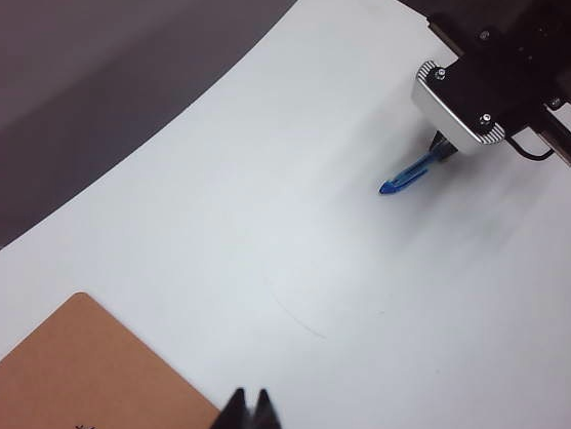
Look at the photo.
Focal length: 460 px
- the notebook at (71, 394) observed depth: 33 centimeters
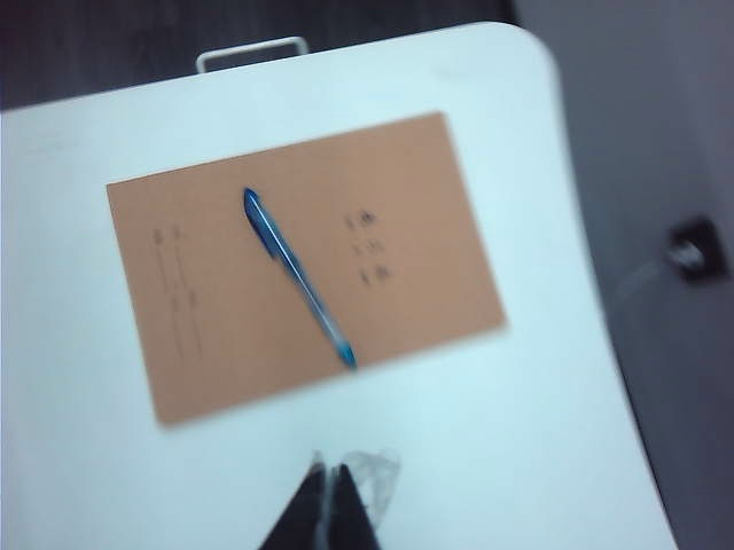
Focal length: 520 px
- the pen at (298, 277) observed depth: 37 centimeters
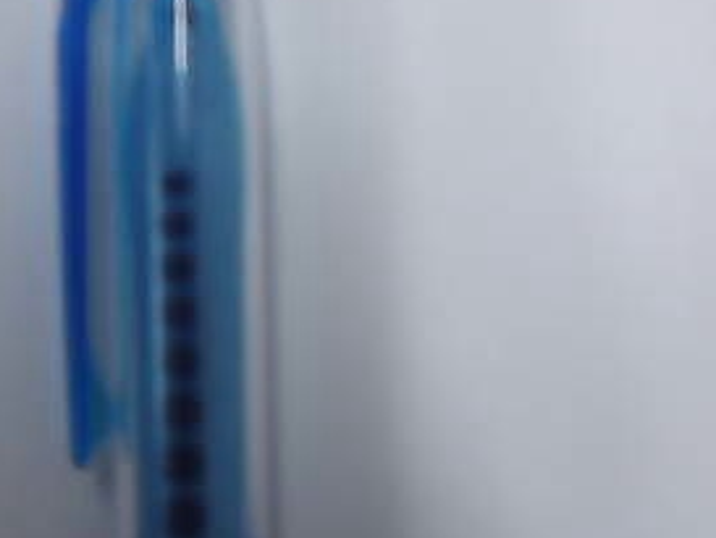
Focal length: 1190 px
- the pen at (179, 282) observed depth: 10 centimeters
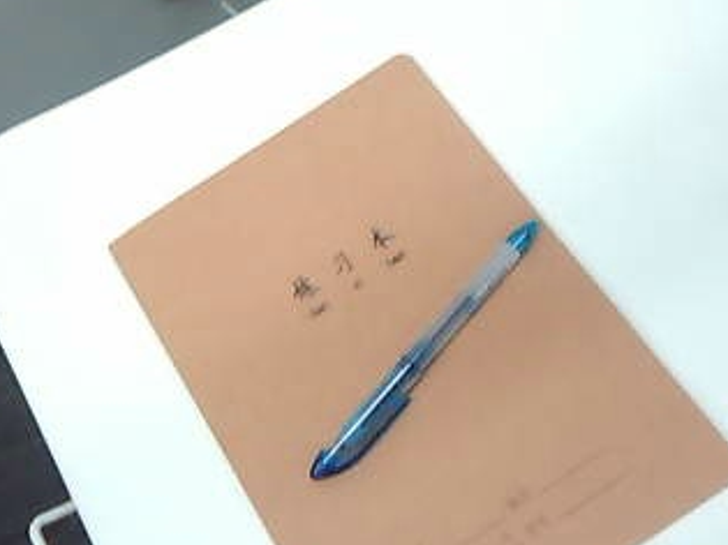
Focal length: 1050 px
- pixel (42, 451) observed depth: 124 centimeters
